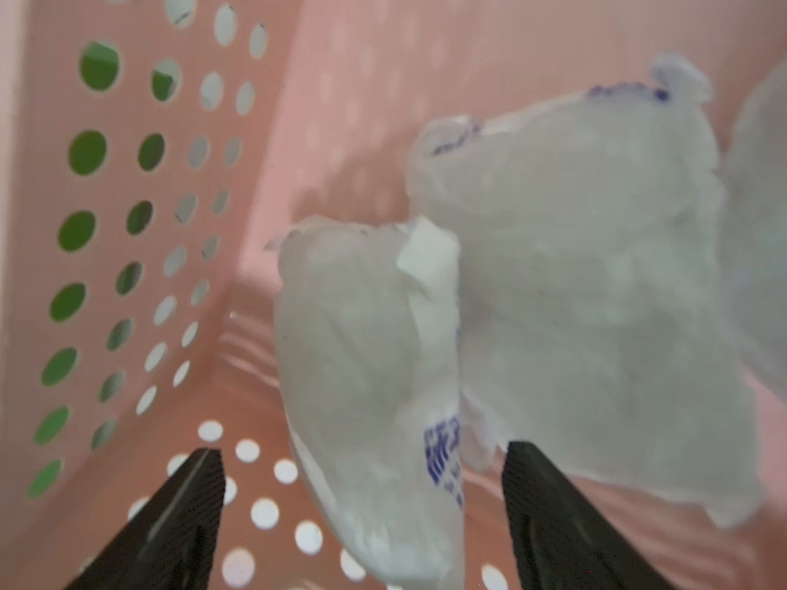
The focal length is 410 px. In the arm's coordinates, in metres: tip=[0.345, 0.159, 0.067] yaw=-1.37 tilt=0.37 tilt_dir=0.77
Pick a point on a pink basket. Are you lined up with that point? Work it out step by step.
Pink basket: at (24, 259)
Spot straight below the gripper: (391, 364)
Offset right in the image ~ -0.054 m
Offset up in the image ~ 0.050 m
Image right, in the arm's axes = (cos(yaw), sin(yaw)) = (cos(-1.37), sin(-1.37)) = (0.199, -0.980)
Image up, in the arm's axes = (-sin(yaw), cos(yaw)) = (0.980, 0.199)
Move = offset right * image right + offset up * image up = -0.054 * (0.199, -0.980) + 0.050 * (0.980, 0.199) = (0.038, 0.063) m
Target = tip + move = (0.345, 0.159) + (0.038, 0.063) = (0.383, 0.222) m
Distance to move = sqrt(0.038**2 + 0.063**2) = 0.074 m
Lined up (within 0.02 m)? 0.074 >= 0.02, so no
